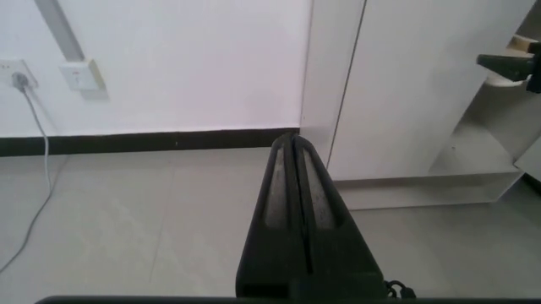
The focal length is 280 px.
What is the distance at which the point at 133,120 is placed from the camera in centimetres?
65.2

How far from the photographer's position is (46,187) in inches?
25.10

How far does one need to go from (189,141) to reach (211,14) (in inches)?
12.13

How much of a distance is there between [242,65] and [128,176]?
0.380m

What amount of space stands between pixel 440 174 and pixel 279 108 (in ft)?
1.233

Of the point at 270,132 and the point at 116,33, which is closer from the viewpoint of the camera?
the point at 116,33

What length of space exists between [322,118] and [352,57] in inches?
5.80

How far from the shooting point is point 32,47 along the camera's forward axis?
0.531 meters

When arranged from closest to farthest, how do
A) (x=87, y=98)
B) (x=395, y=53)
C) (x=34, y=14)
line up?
(x=395, y=53), (x=34, y=14), (x=87, y=98)

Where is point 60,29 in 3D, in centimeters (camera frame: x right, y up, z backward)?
(-38.2, 23.3, -50.2)

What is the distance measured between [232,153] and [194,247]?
0.849 ft

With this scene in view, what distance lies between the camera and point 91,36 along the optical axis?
52.6 cm

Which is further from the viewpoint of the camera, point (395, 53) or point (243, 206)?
point (243, 206)

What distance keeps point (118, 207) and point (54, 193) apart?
16.3 centimetres

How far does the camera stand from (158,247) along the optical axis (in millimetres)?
553

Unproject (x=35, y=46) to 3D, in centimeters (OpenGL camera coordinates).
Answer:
(-45.2, 21.1, -53.0)

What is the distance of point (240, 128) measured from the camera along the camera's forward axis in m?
0.696

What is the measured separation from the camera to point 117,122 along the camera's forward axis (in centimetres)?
65.2

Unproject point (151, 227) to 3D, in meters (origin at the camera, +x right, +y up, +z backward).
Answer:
(-0.246, -0.152, -0.580)

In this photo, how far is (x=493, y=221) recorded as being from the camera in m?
0.618

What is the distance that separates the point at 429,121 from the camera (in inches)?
17.72

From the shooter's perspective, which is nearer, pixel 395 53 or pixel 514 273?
pixel 395 53

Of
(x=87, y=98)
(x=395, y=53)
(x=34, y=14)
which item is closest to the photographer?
(x=395, y=53)
